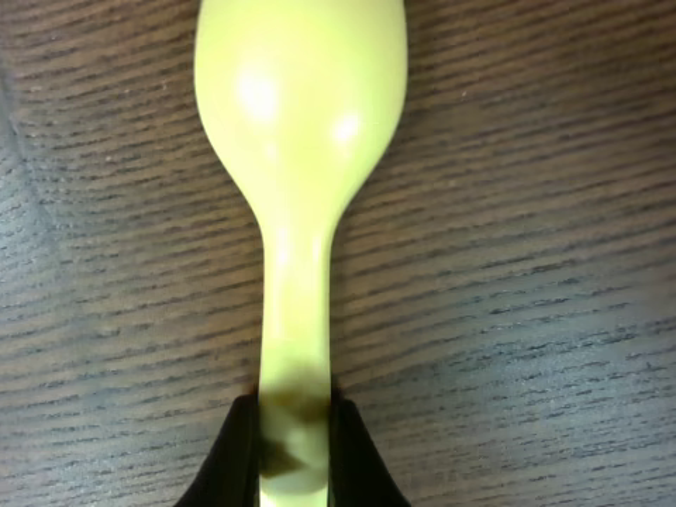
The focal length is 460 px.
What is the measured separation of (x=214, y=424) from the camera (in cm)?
9.6

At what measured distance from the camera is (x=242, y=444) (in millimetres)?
70

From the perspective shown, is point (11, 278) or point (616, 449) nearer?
point (11, 278)

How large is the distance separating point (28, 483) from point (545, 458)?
0.116 metres

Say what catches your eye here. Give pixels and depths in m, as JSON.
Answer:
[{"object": "yellow spoon", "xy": [296, 169], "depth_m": 0.077}]

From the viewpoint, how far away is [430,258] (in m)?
0.092

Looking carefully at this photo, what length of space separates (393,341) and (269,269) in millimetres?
30

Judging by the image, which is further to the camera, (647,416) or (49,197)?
(647,416)

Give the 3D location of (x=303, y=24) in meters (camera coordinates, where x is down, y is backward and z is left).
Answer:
(-0.035, -0.069, 0.005)

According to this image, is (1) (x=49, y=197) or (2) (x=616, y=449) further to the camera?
(2) (x=616, y=449)

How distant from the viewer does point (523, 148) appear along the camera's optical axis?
88 mm

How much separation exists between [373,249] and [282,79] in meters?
0.036

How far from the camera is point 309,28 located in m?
0.070

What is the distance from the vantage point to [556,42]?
0.084m

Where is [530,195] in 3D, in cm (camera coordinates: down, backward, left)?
(-1.1, -9.0, -3.6)

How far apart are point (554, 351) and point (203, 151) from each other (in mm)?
81

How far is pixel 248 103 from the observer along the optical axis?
0.072 metres

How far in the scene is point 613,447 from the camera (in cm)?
10.6
